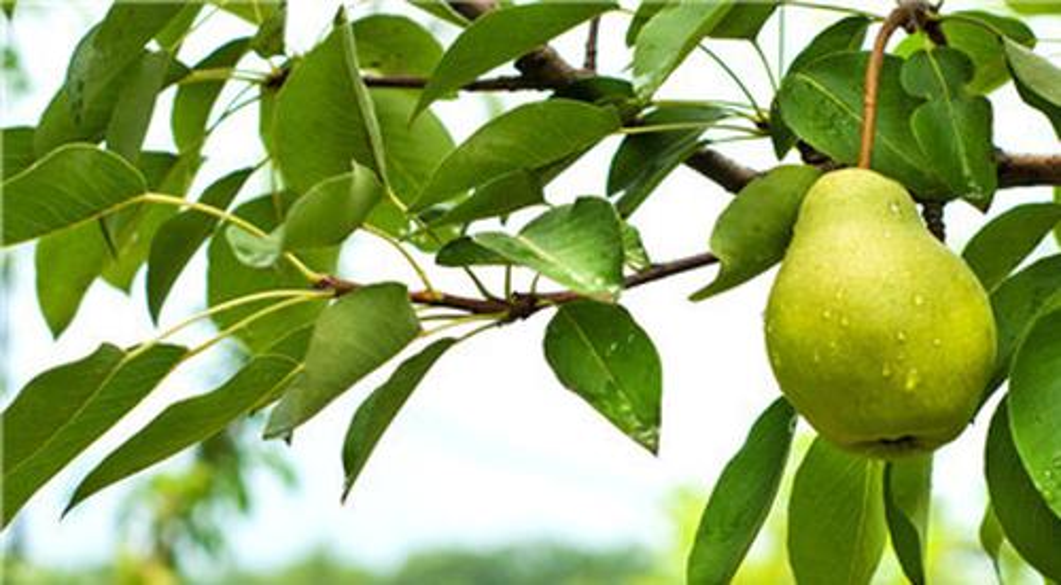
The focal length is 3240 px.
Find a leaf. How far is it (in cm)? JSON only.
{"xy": [187, 424], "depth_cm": 102.4}
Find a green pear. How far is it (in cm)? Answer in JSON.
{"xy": [877, 321], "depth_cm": 89.8}
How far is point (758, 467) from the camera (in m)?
1.024
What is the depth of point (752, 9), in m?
1.073
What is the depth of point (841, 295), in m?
0.909
